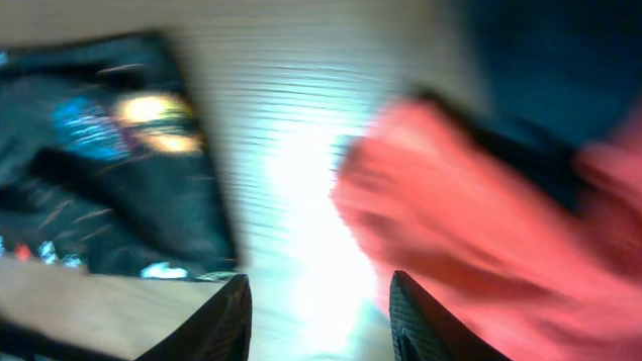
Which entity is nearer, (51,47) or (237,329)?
(237,329)

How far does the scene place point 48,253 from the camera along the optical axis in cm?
29.3

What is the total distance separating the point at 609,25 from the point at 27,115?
31.4cm

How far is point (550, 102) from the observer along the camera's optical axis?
13.6 cm

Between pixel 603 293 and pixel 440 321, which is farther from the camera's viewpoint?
pixel 603 293

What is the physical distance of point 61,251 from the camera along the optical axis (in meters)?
0.29

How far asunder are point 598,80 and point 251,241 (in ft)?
0.66

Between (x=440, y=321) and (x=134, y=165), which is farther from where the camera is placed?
(x=134, y=165)

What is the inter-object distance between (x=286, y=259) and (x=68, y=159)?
0.550ft

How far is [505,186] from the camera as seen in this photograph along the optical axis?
158mm

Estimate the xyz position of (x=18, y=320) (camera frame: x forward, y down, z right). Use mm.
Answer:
(386, 166, -360)

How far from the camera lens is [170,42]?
165 mm

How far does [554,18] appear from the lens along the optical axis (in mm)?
122

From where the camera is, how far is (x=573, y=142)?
14.0 centimetres

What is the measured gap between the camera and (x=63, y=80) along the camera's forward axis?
19.3cm

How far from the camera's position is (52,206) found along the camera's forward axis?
0.26 meters

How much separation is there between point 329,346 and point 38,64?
0.906 feet

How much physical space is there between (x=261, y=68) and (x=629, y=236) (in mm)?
191

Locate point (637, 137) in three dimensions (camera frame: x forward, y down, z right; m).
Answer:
(0.133, -0.018, 0.129)

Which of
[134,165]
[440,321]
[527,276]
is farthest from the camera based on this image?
[134,165]

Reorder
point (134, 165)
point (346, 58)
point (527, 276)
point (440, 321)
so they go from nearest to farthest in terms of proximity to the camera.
point (440, 321), point (346, 58), point (527, 276), point (134, 165)

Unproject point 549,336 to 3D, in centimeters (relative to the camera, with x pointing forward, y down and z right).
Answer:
(19.3, 9.2, 13.5)
